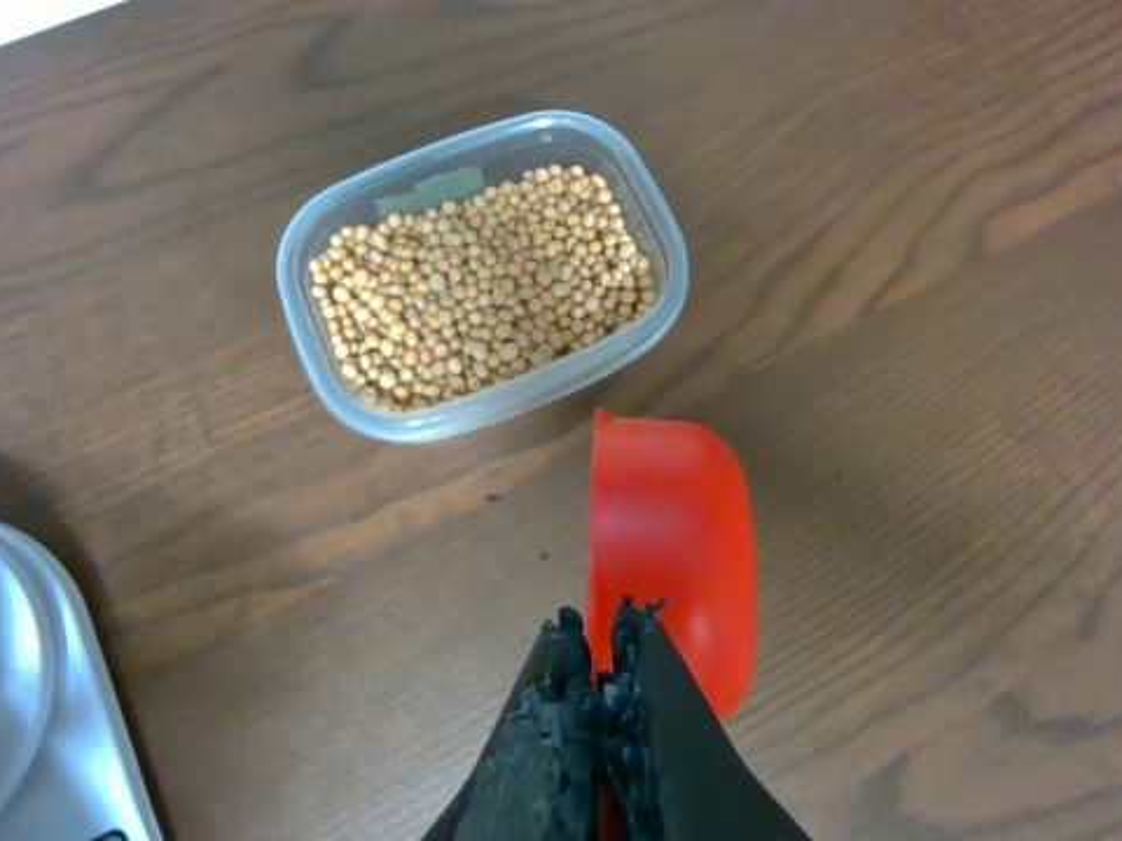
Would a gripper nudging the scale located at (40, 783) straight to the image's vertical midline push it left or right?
Right
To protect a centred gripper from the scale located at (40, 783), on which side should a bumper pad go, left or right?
Left
